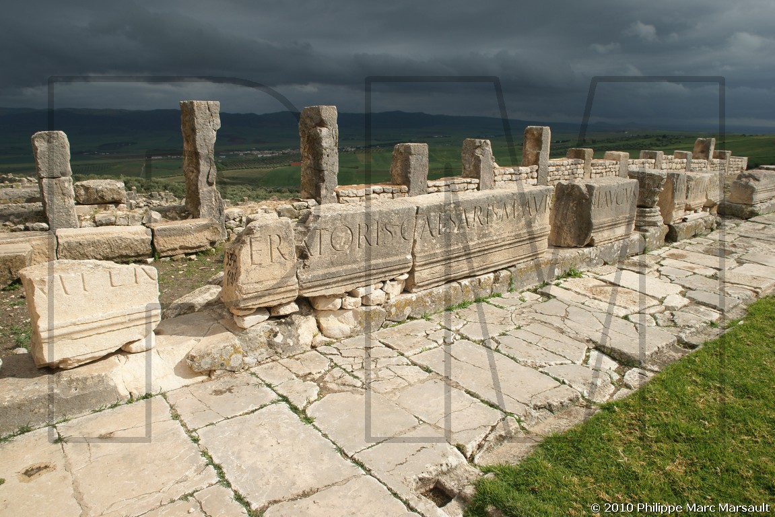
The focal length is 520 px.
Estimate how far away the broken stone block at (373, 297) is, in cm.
449.5
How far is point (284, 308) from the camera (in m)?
3.669
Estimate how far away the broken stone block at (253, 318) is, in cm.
356.1
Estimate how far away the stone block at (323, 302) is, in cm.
392.2
